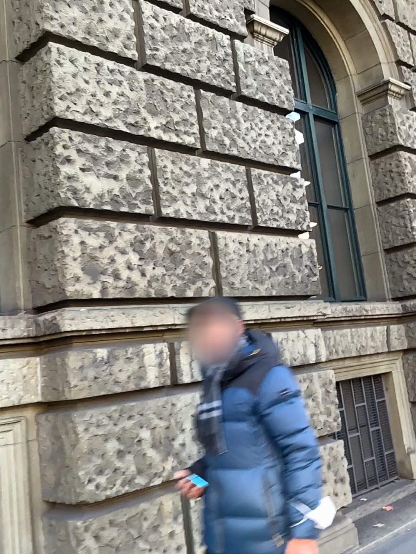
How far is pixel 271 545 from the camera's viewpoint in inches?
87.9

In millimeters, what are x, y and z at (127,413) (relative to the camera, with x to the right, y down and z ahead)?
(-426, 728, 3323)

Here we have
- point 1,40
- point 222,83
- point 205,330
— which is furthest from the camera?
point 222,83

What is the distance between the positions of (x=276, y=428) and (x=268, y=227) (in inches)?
93.9

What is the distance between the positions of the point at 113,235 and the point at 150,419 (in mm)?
1034

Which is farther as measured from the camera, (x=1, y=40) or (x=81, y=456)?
(x=1, y=40)

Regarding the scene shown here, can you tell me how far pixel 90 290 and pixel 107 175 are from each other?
2.26ft

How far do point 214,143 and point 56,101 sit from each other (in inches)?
47.3

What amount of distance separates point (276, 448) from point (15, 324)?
64.5 inches

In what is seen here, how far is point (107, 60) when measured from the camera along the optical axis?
3.65m

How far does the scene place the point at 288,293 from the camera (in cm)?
449

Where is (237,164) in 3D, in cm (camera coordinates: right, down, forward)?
(21, -81, 434)

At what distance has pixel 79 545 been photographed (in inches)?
121

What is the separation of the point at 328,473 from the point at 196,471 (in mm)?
2254

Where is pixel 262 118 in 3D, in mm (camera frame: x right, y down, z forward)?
(427, -1240, 4689)

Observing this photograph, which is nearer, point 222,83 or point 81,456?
point 81,456

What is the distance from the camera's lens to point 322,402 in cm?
447

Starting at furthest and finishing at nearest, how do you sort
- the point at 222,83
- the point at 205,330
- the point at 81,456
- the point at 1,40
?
the point at 222,83 → the point at 1,40 → the point at 81,456 → the point at 205,330

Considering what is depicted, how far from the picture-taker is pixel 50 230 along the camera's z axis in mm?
3371

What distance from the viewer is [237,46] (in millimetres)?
4592

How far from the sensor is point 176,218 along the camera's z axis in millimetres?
3826

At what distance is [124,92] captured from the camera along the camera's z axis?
146 inches

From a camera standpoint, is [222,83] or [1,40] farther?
[222,83]
